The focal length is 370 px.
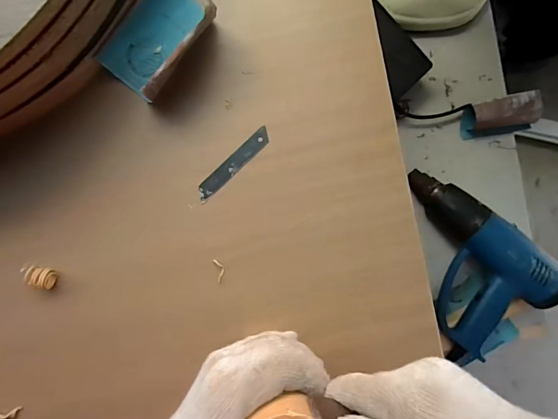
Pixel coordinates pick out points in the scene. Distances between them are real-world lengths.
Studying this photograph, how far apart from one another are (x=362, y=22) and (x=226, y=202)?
242mm

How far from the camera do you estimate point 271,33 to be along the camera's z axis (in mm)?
405

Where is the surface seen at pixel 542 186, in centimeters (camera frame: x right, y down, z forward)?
(87.7, -7.5, 130.6)

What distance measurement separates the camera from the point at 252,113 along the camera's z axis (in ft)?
1.323

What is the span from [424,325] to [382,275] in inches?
2.75

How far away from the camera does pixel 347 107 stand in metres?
0.412

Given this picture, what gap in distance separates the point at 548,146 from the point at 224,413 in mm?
1405

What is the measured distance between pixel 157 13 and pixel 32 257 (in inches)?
11.41

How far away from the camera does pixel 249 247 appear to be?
414mm

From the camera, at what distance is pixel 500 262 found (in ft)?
1.899

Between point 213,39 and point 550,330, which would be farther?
point 550,330

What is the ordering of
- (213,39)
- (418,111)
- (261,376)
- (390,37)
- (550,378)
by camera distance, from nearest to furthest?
(261,376), (213,39), (390,37), (418,111), (550,378)

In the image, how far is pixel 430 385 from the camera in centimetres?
25.1

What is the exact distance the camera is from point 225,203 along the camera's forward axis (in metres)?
0.406

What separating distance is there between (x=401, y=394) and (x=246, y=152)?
26.7 cm

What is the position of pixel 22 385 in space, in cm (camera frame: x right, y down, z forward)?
(-28.4, 19.4, 39.5)

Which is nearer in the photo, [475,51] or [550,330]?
[475,51]

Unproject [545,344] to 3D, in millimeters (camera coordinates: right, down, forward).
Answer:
(883, 451, 1299)

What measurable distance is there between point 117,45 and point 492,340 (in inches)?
27.02

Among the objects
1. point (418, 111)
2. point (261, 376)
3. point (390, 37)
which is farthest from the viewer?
point (418, 111)

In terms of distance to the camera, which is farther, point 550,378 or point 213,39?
point 550,378

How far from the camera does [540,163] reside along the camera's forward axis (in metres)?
1.283

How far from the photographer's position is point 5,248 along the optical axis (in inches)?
15.17
